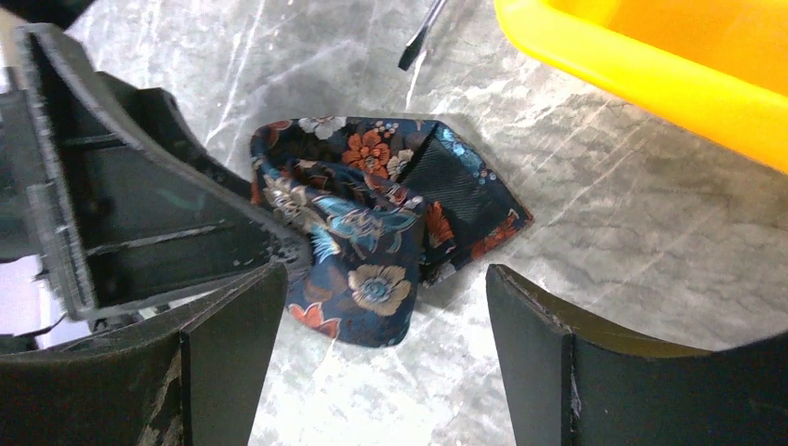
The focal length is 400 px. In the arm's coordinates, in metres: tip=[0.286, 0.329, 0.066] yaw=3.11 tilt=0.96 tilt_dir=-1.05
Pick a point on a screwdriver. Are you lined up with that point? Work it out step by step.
Screwdriver: at (418, 42)
Spot straight below the gripper: (420, 261)
Gap right in the picture ≈ -0.010 m
Gap up in the picture ≈ 0.094 m
Picture right, in the arm's axes = (cos(yaw), sin(yaw)) = (cos(3.11), sin(3.11)) = (-1.000, 0.032)
Picture up, in the arm's axes = (-sin(yaw), cos(yaw)) = (-0.032, -1.000)
Move = gap right × picture right + gap up × picture up = -0.010 × (-1.000, 0.032) + 0.094 × (-0.032, -1.000) = (0.007, -0.094) m
New position = tip + move = (0.286, 0.329) + (0.007, -0.094) = (0.293, 0.235) m
Length of the move = √(0.007² + (-0.094)²) = 0.094 m
Lined up (within 0.02 m)? 0.094 ≥ 0.02, so no
